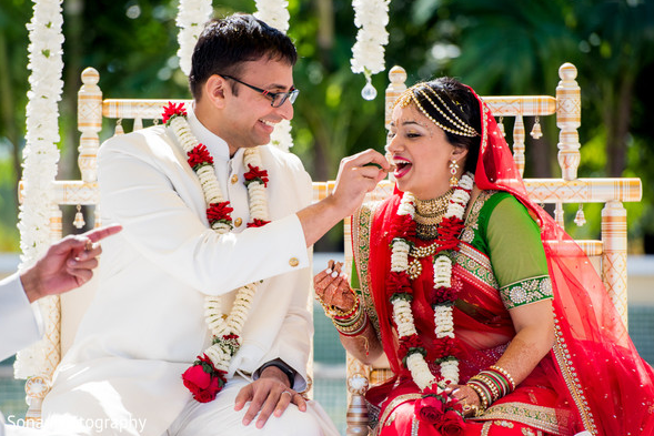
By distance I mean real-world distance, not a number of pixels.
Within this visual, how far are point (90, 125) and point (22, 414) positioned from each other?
5.77 metres

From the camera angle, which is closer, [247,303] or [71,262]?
[71,262]

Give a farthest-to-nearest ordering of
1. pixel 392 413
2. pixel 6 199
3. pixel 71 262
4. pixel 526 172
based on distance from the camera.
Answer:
pixel 6 199 → pixel 526 172 → pixel 392 413 → pixel 71 262

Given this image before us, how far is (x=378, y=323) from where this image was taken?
6223mm

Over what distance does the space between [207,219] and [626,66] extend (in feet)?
74.7

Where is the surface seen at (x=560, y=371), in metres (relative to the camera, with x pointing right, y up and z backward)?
(0.80, -0.53, -5.61)

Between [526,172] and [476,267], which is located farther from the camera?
[526,172]

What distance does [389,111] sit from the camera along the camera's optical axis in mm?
6987

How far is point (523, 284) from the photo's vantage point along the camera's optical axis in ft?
18.1

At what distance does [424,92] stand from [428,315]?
2.65ft

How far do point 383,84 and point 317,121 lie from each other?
4.72 feet

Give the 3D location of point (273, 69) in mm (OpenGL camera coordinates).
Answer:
(-191, 534, -5850)

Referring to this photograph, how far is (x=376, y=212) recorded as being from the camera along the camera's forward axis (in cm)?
641

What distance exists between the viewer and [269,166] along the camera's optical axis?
20.6ft

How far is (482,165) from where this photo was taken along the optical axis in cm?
583

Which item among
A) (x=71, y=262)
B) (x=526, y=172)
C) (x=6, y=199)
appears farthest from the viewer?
(x=6, y=199)

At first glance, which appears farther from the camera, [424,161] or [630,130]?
[630,130]

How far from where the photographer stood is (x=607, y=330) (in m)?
5.87

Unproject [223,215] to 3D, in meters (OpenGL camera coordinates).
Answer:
(-0.36, 0.01, -5.72)

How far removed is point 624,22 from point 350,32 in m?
5.62

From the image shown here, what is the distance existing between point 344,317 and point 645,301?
10832 mm

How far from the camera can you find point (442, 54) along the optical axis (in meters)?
31.0

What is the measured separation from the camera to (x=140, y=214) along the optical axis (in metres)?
5.45
